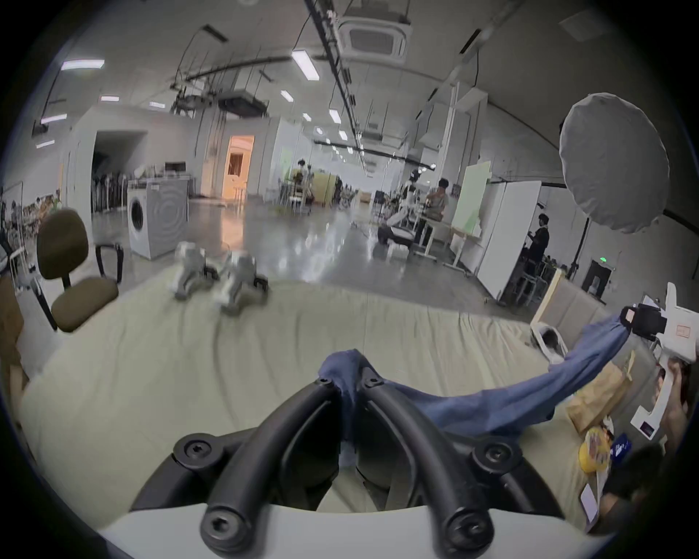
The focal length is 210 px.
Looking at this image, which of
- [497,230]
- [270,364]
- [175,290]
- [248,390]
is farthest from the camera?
[497,230]

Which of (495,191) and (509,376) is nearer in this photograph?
(509,376)

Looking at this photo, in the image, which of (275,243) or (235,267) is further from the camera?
(275,243)

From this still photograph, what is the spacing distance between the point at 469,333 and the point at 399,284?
1624 mm

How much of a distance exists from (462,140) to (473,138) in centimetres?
36.7

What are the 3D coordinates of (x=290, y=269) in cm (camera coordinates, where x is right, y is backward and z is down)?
(-64.5, -219.3, -12.2)

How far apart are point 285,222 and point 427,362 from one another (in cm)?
409.5

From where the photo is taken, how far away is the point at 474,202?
10.821 feet

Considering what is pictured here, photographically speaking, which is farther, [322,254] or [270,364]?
[322,254]

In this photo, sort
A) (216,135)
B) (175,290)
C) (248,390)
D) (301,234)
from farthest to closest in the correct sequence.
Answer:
(216,135)
(301,234)
(175,290)
(248,390)

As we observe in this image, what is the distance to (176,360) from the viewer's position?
363 millimetres

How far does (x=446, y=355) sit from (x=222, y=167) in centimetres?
748.9

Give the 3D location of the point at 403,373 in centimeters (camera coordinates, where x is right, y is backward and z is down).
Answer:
(14.6, -51.5, 25.3)

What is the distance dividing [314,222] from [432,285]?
3.017 meters

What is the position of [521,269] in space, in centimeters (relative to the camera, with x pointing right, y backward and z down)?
(286.3, -266.8, -18.6)

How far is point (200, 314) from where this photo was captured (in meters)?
0.537

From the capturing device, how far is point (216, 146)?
16.092ft

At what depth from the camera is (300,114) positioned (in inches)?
203.24

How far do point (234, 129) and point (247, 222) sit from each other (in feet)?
14.178

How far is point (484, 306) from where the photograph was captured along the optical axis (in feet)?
7.396

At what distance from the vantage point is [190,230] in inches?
105.34

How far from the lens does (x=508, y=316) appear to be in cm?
214.8

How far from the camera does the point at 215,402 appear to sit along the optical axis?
31.7 centimetres
